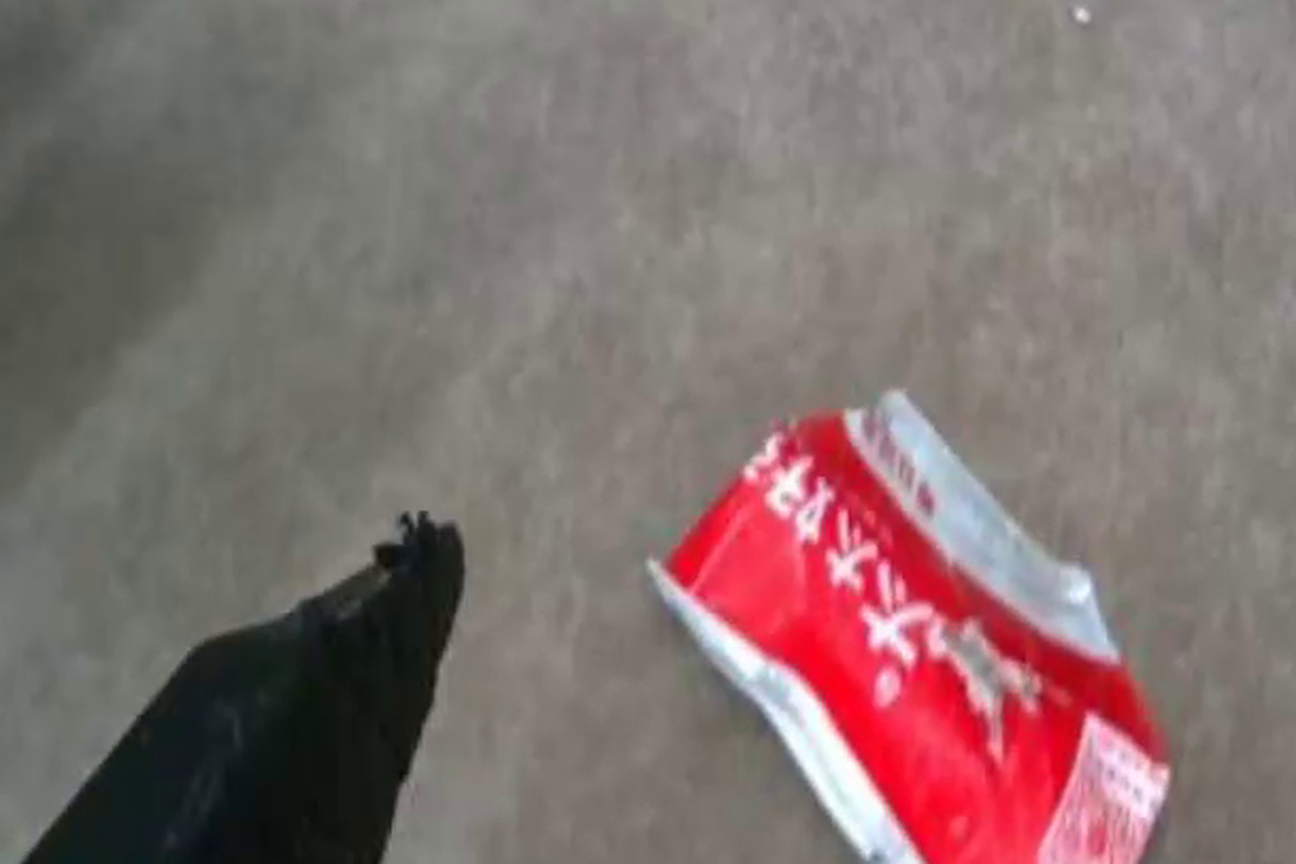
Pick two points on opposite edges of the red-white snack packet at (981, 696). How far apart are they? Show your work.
Actual size ≈ 9.3 cm
Endpoints: (829, 812), (1097, 608)
Size in the image = √((1097 − 829)² + (812 − 608)²) = 337 px
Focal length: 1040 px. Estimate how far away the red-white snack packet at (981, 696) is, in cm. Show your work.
Distance = focal length × actual size ÷ size in the image = 1040 × 9.3 ÷ 337 = 28.7 cm
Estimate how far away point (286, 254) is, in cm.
42.4
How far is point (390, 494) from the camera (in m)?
0.373
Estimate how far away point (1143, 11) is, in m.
0.441
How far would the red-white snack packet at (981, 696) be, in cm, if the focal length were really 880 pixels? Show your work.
Distance = focal length × actual size ÷ size in the image = 880 × 9.3 ÷ 337 = 24.3 cm
